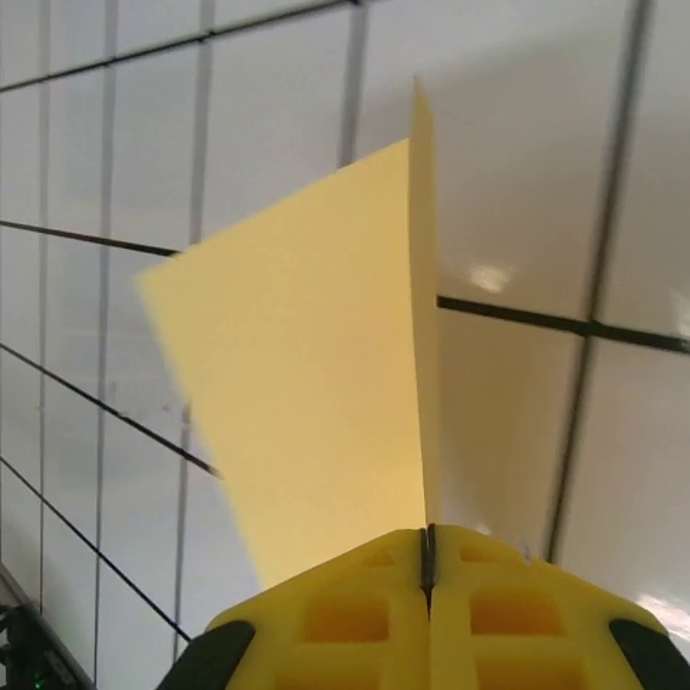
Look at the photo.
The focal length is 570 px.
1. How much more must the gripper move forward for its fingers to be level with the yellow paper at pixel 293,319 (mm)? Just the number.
50
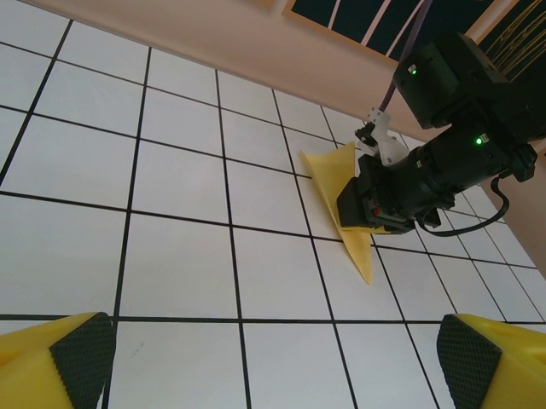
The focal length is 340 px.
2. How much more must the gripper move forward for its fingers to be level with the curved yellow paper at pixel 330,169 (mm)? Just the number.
363
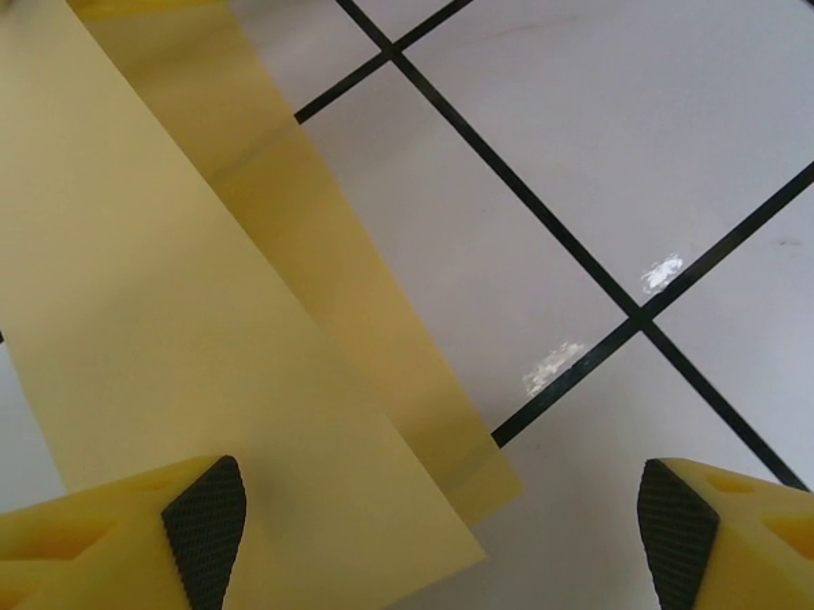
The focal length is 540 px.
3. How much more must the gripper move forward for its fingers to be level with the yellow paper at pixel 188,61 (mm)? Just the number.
100
